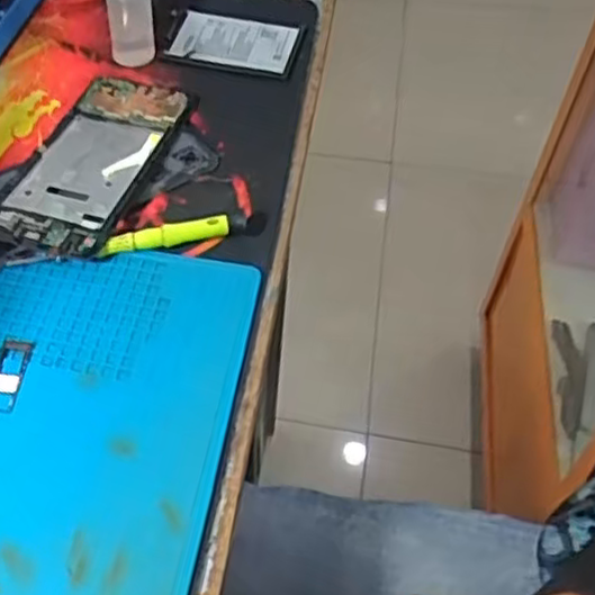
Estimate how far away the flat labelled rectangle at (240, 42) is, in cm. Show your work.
Opposite edges: (172, 34), (294, 55)
Actual span ≈ 9.0 cm
Span in pixels = √((294 - 172)² + (55 - 34)²) = 124 px
Focal length ≈ 770 px
Distance = focal length × actual span / span in pixels = 770 × 9.0 / 124 = 55.9 cm
